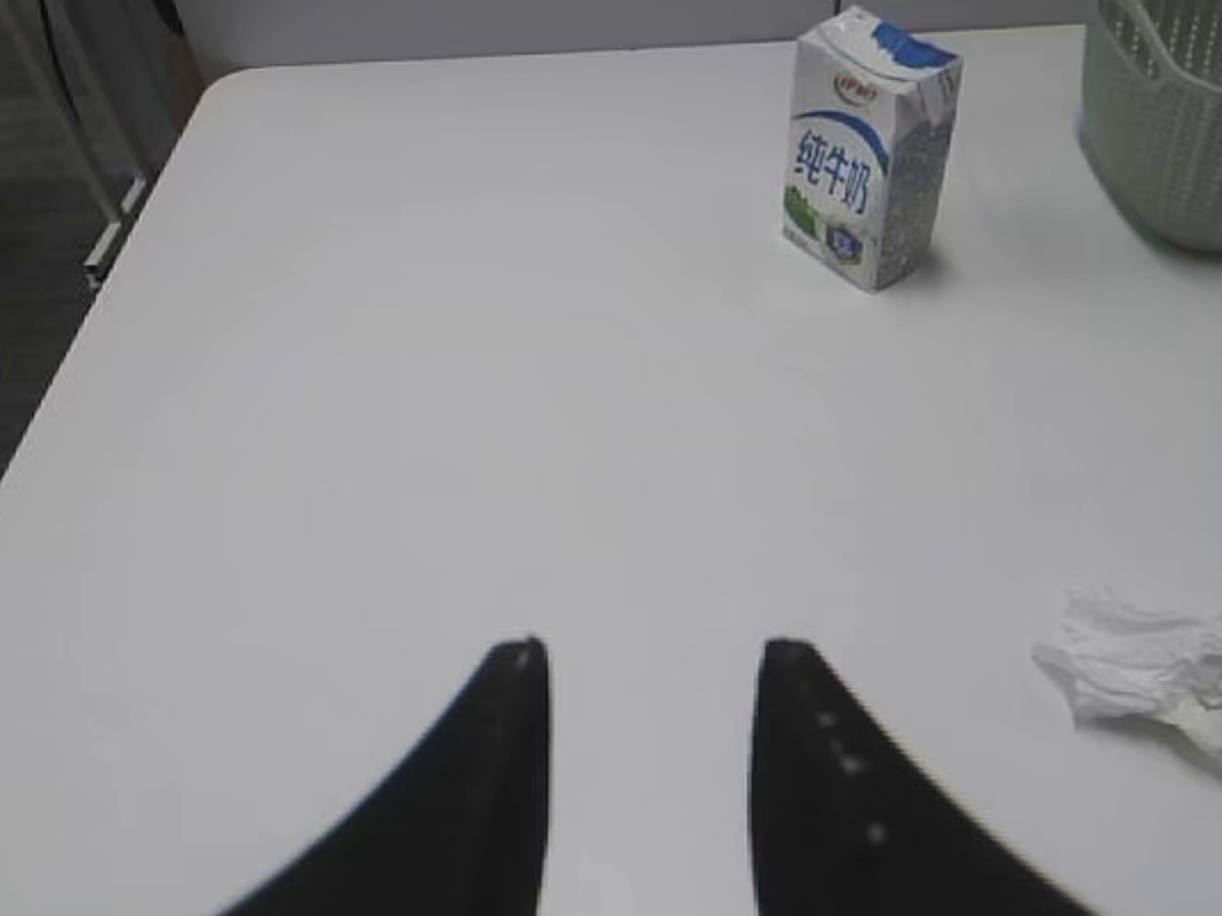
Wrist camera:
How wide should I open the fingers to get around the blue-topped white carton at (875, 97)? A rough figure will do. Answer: Just about 7 cm.
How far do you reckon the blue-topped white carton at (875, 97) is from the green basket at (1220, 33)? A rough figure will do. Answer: They're about 25 cm apart.
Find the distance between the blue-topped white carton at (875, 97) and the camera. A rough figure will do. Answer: Approximately 46 cm.
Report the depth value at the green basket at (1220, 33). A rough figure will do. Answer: 58 cm.
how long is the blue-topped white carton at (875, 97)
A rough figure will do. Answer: I'd say 11 cm.
